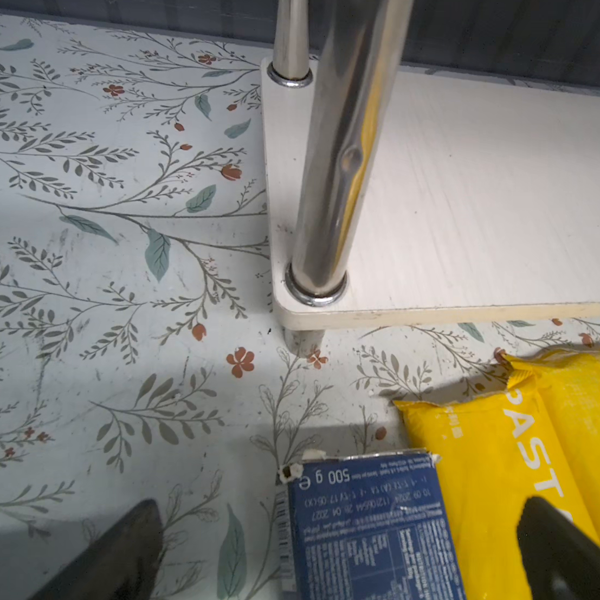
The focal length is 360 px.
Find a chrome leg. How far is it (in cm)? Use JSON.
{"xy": [363, 49], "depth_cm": 8.5}
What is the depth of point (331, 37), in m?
0.089
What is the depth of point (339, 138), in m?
0.105
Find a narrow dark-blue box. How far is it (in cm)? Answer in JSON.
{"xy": [370, 566], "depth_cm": 14.9}
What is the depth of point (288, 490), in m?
0.159
